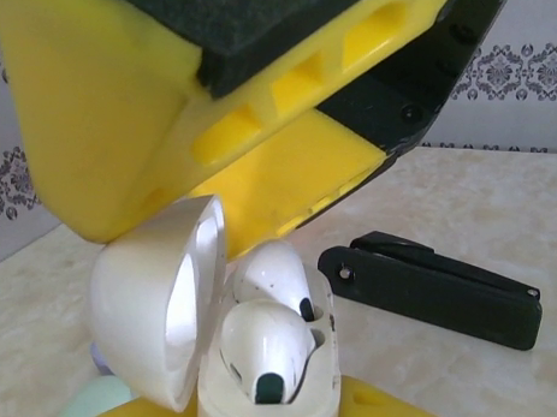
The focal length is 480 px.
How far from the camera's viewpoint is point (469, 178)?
537mm

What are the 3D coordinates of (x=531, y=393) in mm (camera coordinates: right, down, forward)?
(149, 110, 277)

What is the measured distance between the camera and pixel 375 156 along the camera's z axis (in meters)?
0.137

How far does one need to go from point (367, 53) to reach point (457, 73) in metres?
0.064

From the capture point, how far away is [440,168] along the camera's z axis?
566mm

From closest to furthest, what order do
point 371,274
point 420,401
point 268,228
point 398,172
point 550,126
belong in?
1. point 268,228
2. point 420,401
3. point 371,274
4. point 398,172
5. point 550,126

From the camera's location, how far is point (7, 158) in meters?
0.500

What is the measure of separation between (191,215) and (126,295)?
0.059ft

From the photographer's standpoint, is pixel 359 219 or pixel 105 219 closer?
pixel 105 219

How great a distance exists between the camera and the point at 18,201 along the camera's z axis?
0.515 m

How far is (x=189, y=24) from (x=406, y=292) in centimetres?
32.2

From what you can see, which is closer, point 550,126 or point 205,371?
point 205,371

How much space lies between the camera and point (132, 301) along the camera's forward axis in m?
0.059

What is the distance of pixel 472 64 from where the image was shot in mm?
647

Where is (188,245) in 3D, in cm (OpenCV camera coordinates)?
(-1.3, 0.5, 6.7)

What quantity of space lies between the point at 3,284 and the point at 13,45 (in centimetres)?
47.5

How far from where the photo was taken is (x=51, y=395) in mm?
319

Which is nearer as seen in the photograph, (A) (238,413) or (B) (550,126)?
(A) (238,413)

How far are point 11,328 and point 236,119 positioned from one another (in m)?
0.413

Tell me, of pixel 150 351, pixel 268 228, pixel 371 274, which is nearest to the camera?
pixel 150 351

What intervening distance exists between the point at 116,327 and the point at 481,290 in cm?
30.2

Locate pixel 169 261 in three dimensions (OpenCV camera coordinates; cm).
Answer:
(-1.5, 0.7, 6.3)

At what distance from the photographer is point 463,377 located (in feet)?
0.963
